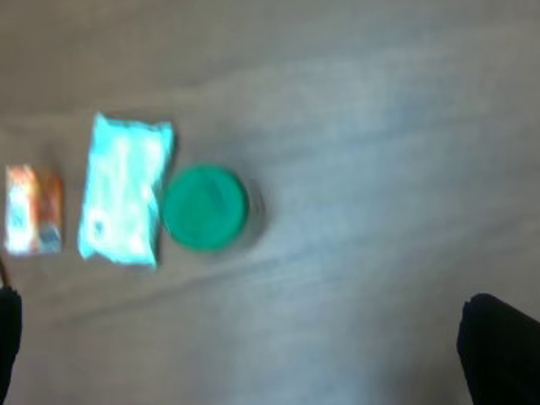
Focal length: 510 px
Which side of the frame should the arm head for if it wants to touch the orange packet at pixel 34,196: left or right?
Left.
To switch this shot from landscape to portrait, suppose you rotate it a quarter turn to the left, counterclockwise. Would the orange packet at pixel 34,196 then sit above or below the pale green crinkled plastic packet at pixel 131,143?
Below.
